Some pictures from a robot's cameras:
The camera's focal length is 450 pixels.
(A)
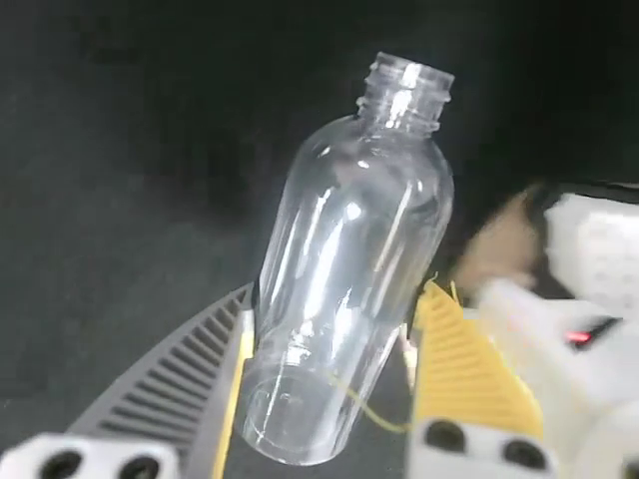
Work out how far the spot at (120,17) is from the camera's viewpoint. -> 12.1 centimeters
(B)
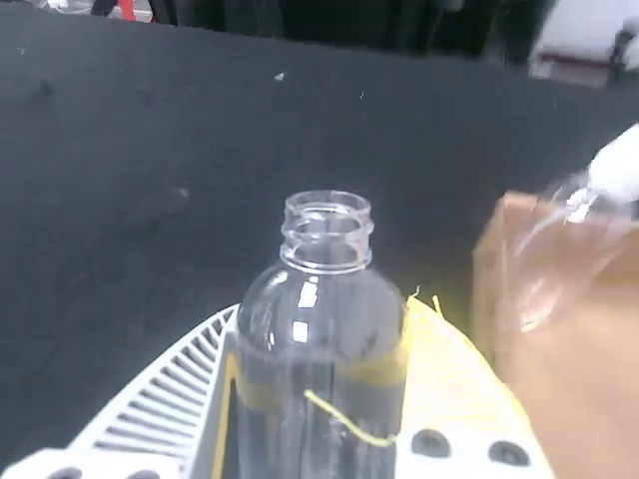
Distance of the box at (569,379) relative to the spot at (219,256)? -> 21.1 centimeters
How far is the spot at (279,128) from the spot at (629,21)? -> 164.2 centimeters
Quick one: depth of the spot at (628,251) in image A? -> 14.6 centimeters
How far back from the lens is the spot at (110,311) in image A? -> 16.0 centimeters
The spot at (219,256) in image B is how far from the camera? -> 28.1 centimeters
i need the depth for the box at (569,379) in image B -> 25.0 centimeters
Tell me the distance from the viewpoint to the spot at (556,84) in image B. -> 40.8 centimeters
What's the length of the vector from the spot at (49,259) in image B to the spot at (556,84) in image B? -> 42.9 centimeters
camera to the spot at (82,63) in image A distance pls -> 12.5 centimeters
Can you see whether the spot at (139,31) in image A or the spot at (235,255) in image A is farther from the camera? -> the spot at (235,255) in image A
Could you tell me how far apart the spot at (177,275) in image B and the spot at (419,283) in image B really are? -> 14.7 centimeters
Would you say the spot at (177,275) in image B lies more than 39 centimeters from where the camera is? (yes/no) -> no
